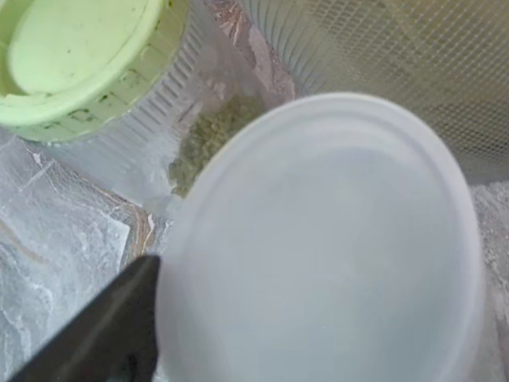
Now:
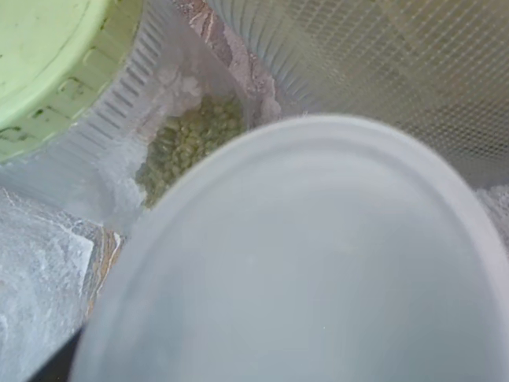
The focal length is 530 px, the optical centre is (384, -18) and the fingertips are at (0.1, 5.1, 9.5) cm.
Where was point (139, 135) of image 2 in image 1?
[174, 131]
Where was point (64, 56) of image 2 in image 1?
[125, 51]
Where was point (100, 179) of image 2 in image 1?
[142, 165]
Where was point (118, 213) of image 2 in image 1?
[155, 197]
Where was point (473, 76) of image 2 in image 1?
[470, 76]
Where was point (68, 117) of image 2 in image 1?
[126, 103]
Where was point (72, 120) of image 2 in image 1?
[129, 106]
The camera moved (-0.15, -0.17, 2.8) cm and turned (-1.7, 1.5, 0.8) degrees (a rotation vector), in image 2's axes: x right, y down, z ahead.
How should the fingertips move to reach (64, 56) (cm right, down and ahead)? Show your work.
Same point in image 1: (125, 51)
Lens distortion: small
Without the rotation = (125, 51) rotated by (1.7, -1.5, -0.8) degrees = (109, 40)
Disparity in x = 109 − 64 = 45 px
Pixels from centre = 109 − 384 = -275 px
Depth = (focal length × move right − pixels from centre × move ahead) ÷ disparity = (530 × (-0.15) − (-275) × 2.8) ÷ 45 = (-79.5 − (-770)) ÷ 45 = 690.5 ÷ 45 = 15.3 cm
Right of the camera = (x − centre x) × depth ÷ focal length = (64 − 384) × 15.3 ÷ 530 = -9.2 cm
Down from the camera = (y − centre y) × depth ÷ focal length = (56 − (-18)) × 15.3 ÷ 530 = 2.1 cm
From the fingertips = (right, down, depth) − fingertips = (-9.2, 2.1, 15.3) − (0.1, 5.1, 9.5) = (-9.3, -3.0, 5.8) cm
Between the fingers? no
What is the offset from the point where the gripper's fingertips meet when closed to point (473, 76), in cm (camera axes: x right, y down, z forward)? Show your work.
Same point in image 1: (470, 76)
Lens distortion: small
Without the rotation = (470, 76) rotated by (1.7, -1.5, -0.8) degrees = (457, 58)
Disparity in y = 58 − 76 = -18 px
Pixels from centre = 58 − (-18) = 76 px
Depth = (focal length × move down − pixels from centre × move ahead) ÷ disparity = (530 × (-0.17) − 76 × 2.8) ÷ (-18) = (-90.1 − 212.8) ÷ (-18) = -302.9 ÷ (-18) = 16.8 cm
Right of the camera ≈ 2.8 cm
Down from the camera ≈ 2.8 cm
From the fingertips = (right, down, depth) − fingertips = (2.8, 2.8, 16.8) − (0.1, 5.1, 9.5) = (2.7, -2.3, 7.3) cm
Between the fingers? no
